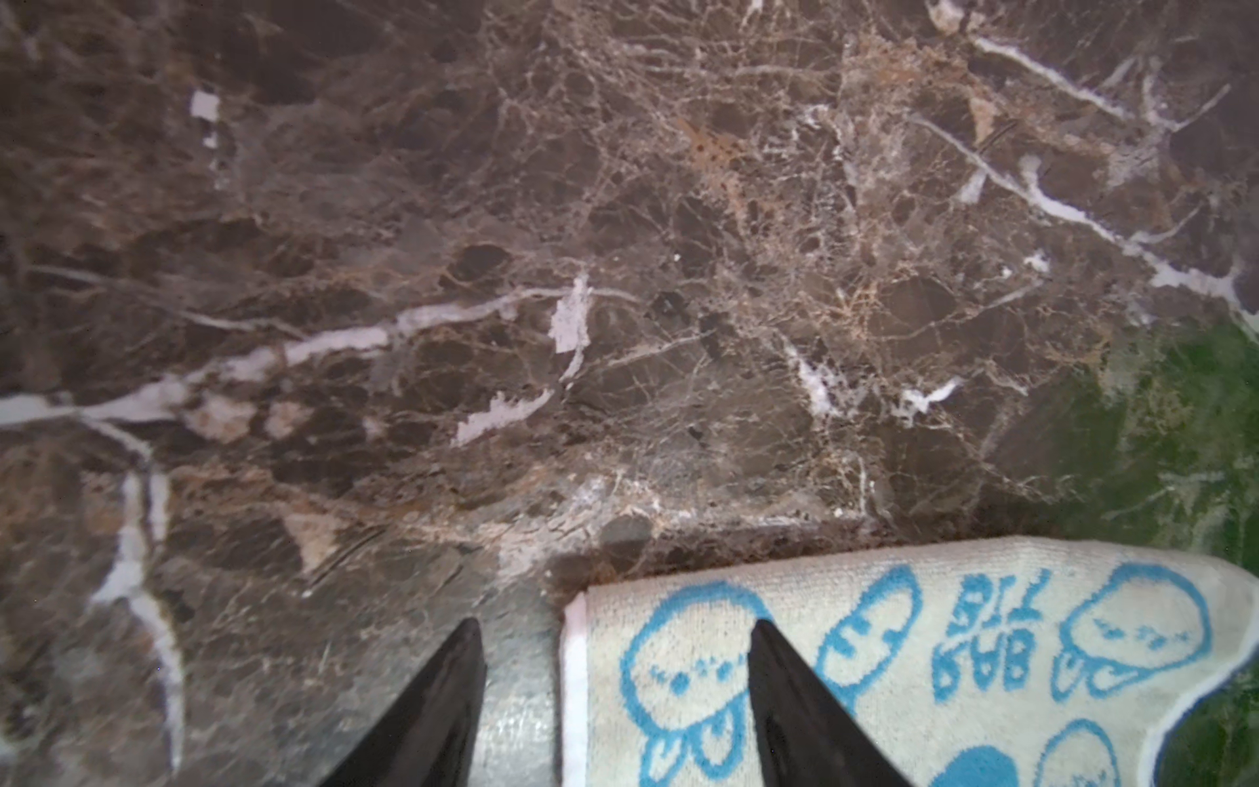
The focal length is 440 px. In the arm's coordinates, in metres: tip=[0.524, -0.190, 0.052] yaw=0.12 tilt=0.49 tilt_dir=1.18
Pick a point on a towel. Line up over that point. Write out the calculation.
Towel: at (1016, 662)
Spot straight below the gripper: (574, 568)
Error right in the image ≈ 0.172 m
Error up in the image ≈ -0.051 m
Image right, in the arm's axes = (cos(yaw), sin(yaw)) = (cos(0.12), sin(0.12)) = (0.993, 0.120)
Image up, in the arm's axes = (-sin(yaw), cos(yaw)) = (-0.120, 0.993)
Move = error right × image right + error up × image up = 0.172 × (0.993, 0.120) + (-0.051) × (-0.120, 0.993) = (0.177, -0.030) m
New position = tip + move = (0.524, -0.190) + (0.177, -0.030) = (0.701, -0.220) m
Length of the move = √(0.177² + (-0.030)²) = 0.180 m
Lined up to begin with (within 0.02 m)? 0.180 ≥ 0.02, so no
